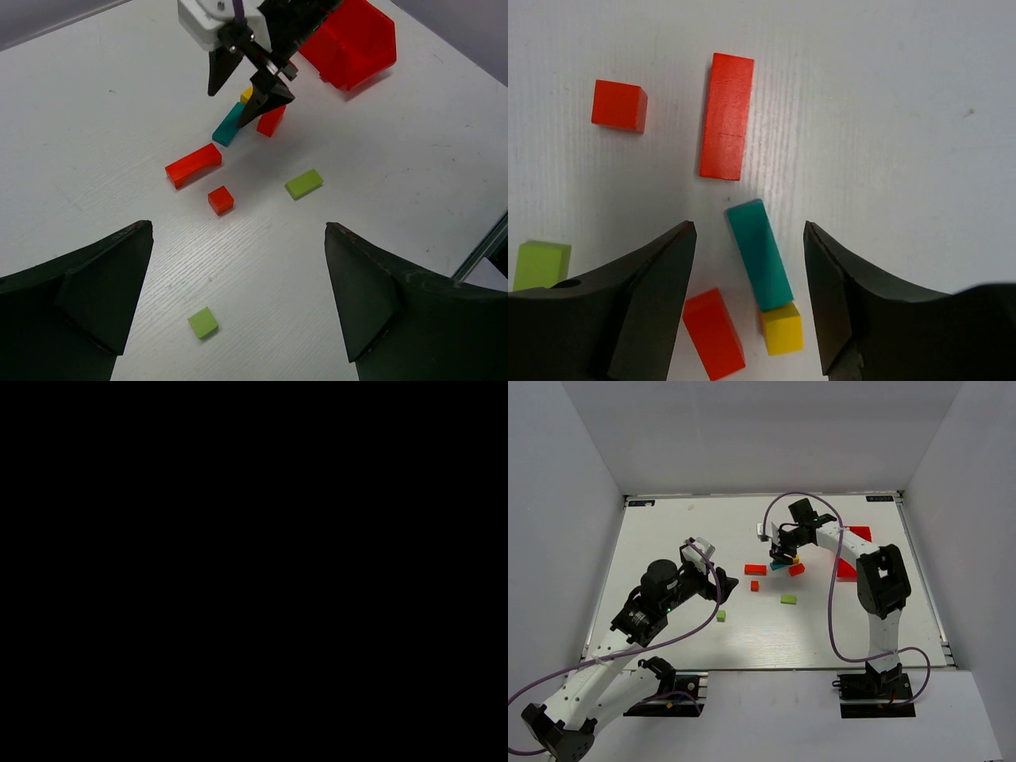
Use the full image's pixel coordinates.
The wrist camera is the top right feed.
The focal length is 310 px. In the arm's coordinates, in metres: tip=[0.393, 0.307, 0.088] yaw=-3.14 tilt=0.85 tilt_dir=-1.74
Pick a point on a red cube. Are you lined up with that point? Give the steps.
Red cube: pixel (618, 105)
Spot straight below the gripper: (735, 214)
Error right in the image: about -0.070 m
Error up in the image: about 0.065 m
Image right, in the arm's axes = (cos(yaw), sin(yaw)) = (cos(-3.14), sin(-3.14)) = (-1.000, -0.002)
Image up, in the arm's axes = (-sin(yaw), cos(yaw)) = (0.002, -1.000)
Move = error right * image right + error up * image up = -0.070 * (-1.000, -0.002) + 0.065 * (0.002, -1.000) = (0.070, -0.065) m
Target = tip + move = (0.393, 0.307) + (0.070, -0.065) = (0.463, 0.242) m
Distance to move = sqrt(0.070^2 + (-0.065)^2) = 0.096 m
Lined up (within 0.02 m)? 0.096 >= 0.02, so no
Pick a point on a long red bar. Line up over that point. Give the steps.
Long red bar: pixel (725, 117)
Spot straight below the gripper: (735, 214)
Error right in the image: about -0.008 m
Error up in the image: about 0.061 m
Image right, in the arm's axes = (cos(yaw), sin(yaw)) = (cos(-3.14), sin(-3.14)) = (-1.000, -0.002)
Image up, in the arm's axes = (-sin(yaw), cos(yaw)) = (0.002, -1.000)
Move = error right * image right + error up * image up = -0.008 * (-1.000, -0.002) + 0.061 * (0.002, -1.000) = (0.008, -0.061) m
Target = tip + move = (0.393, 0.307) + (0.008, -0.061) = (0.401, 0.246) m
Distance to move = sqrt(0.008^2 + (-0.061)^2) = 0.062 m
Already lined up (within 0.02 m)? 0.062 >= 0.02, so no
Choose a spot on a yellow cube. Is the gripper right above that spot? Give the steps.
Yellow cube: pixel (781, 328)
Spot straight below the gripper: (735, 214)
Error right in the image: about 0.030 m
Error up in the image: about -0.075 m
Image right, in the arm's axes = (cos(yaw), sin(yaw)) = (cos(-3.14), sin(-3.14)) = (-1.000, -0.002)
Image up, in the arm's axes = (-sin(yaw), cos(yaw)) = (0.002, -1.000)
Move = error right * image right + error up * image up = 0.030 * (-1.000, -0.002) + (-0.075) * (0.002, -1.000) = (-0.030, 0.075) m
Target = tip + move = (0.393, 0.307) + (-0.030, 0.075) = (0.363, 0.382) m
Distance to move = sqrt((-0.030)^2 + 0.075^2) = 0.081 m
Lined up (within 0.02 m)? 0.081 >= 0.02, so no
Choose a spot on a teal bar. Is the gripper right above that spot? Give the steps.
Teal bar: pixel (760, 253)
Spot straight below the gripper: (735, 214)
Error right in the image: about 0.016 m
Error up in the image: about -0.027 m
Image right, in the arm's axes = (cos(yaw), sin(yaw)) = (cos(-3.14), sin(-3.14)) = (-1.000, -0.002)
Image up, in the arm's axes = (-sin(yaw), cos(yaw)) = (0.002, -1.000)
Move = error right * image right + error up * image up = 0.016 * (-1.000, -0.002) + (-0.027) * (0.002, -1.000) = (-0.016, 0.027) m
Target = tip + move = (0.393, 0.307) + (-0.016, 0.027) = (0.377, 0.334) m
Distance to move = sqrt((-0.016)^2 + 0.027^2) = 0.031 m
Lined up (within 0.02 m)? 0.031 >= 0.02, so no
